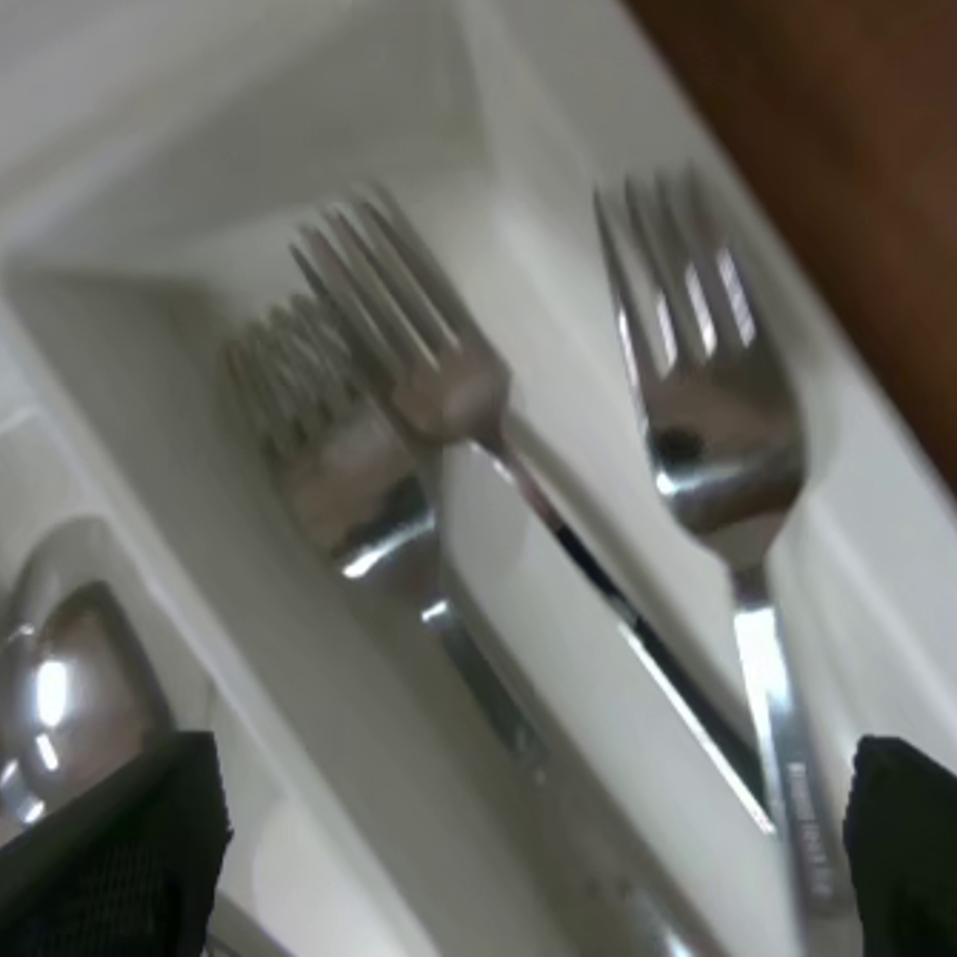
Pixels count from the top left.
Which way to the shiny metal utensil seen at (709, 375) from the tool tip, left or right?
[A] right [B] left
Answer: A
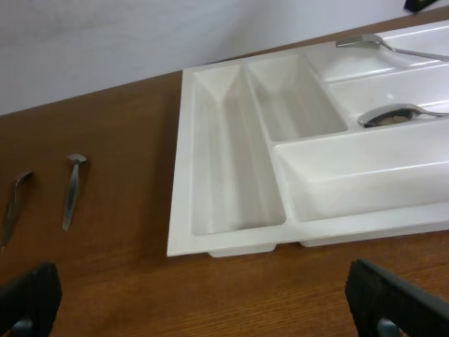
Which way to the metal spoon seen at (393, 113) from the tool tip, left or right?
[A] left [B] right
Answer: B
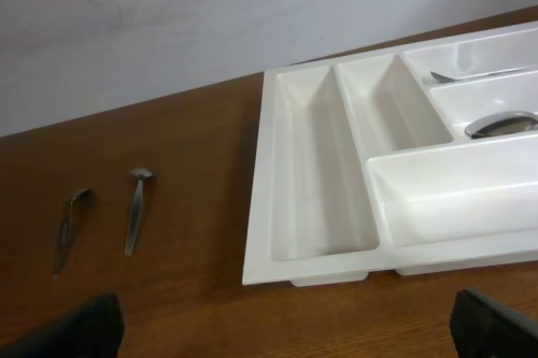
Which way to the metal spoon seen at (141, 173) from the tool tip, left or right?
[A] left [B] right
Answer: A
